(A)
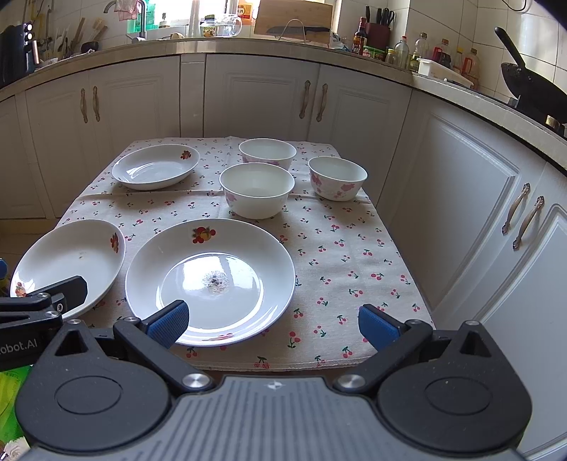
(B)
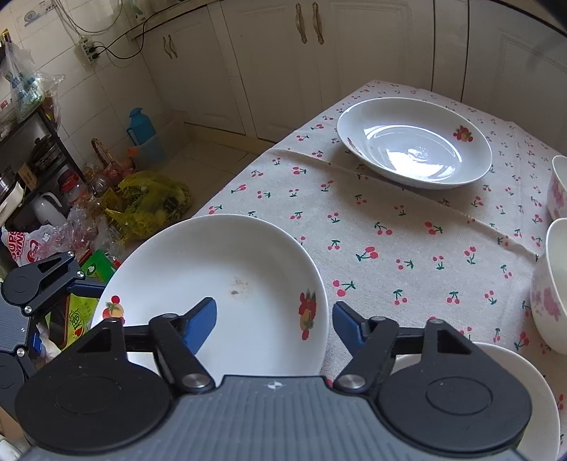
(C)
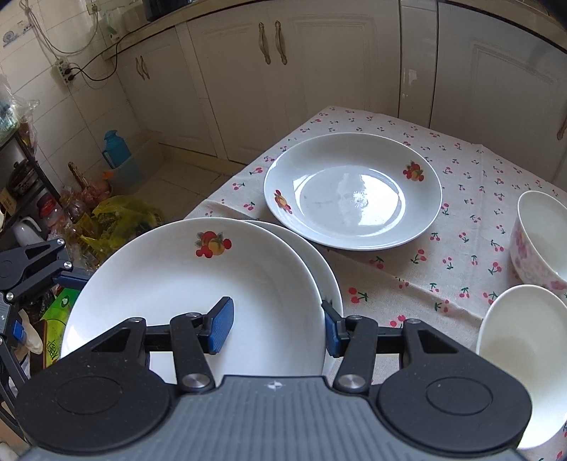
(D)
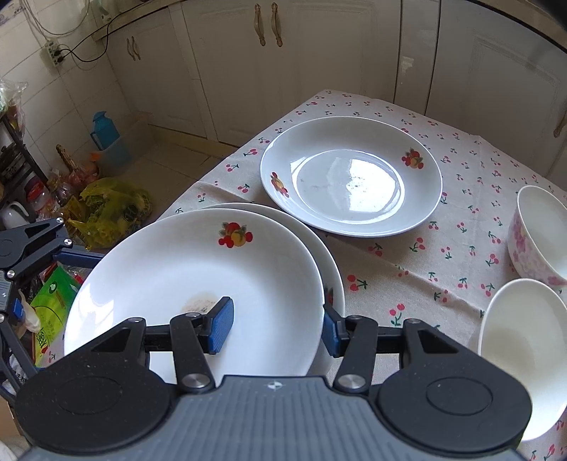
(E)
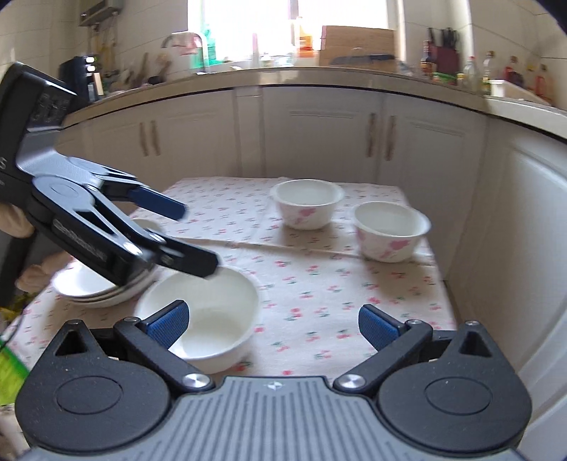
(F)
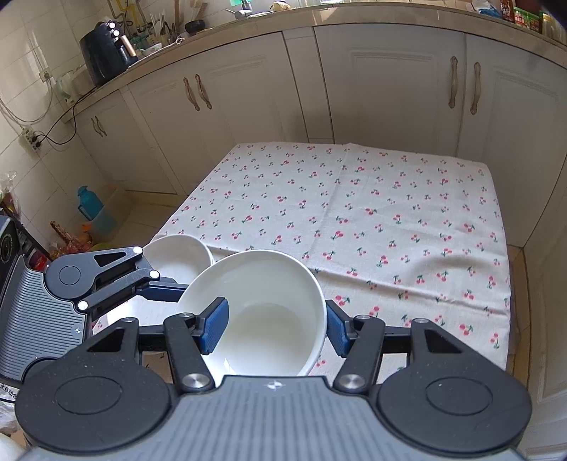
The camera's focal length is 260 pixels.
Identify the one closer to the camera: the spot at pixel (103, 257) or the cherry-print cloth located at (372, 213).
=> spot at pixel (103, 257)
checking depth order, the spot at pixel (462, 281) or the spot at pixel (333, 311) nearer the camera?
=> spot at pixel (333, 311)
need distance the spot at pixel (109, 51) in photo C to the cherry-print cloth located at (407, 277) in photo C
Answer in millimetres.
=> 1729
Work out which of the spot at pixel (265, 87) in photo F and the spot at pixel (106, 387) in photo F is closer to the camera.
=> spot at pixel (106, 387) in photo F
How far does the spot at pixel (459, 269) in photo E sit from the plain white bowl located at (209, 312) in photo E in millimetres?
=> 961
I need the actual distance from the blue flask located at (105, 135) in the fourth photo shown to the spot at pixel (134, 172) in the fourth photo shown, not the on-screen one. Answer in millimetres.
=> 300
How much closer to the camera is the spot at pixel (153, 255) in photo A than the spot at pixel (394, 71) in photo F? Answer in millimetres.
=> 216
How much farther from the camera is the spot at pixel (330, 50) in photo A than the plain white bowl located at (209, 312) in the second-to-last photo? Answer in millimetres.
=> 408
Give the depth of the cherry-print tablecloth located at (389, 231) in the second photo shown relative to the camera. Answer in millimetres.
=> 209
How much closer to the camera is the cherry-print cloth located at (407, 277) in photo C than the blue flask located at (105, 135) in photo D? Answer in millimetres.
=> 975
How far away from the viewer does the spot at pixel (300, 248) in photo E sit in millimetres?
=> 363
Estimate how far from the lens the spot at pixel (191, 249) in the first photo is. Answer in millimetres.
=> 325
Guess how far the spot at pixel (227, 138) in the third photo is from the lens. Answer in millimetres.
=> 1093
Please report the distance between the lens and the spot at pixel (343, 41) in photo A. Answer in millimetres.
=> 1002
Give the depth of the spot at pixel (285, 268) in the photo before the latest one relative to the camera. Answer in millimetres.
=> 335
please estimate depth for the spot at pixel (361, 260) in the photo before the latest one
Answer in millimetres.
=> 337
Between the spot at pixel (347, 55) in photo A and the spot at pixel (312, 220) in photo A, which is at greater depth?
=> spot at pixel (347, 55) in photo A
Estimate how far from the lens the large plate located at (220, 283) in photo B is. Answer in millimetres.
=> 206
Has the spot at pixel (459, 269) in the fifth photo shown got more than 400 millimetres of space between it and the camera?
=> Yes.
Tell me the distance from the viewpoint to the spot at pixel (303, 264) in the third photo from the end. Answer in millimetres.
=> 146
